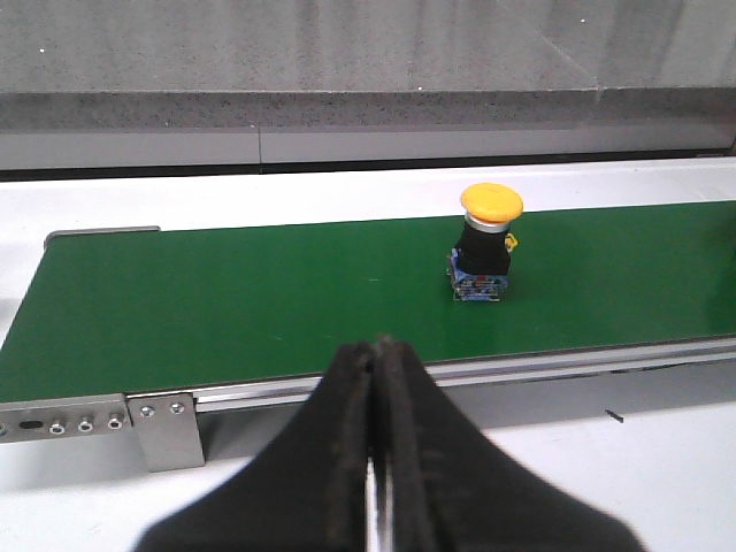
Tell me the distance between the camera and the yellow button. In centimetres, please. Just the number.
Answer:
35.0
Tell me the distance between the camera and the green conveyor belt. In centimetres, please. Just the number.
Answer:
35.2
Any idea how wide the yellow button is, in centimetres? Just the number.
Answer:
3.7
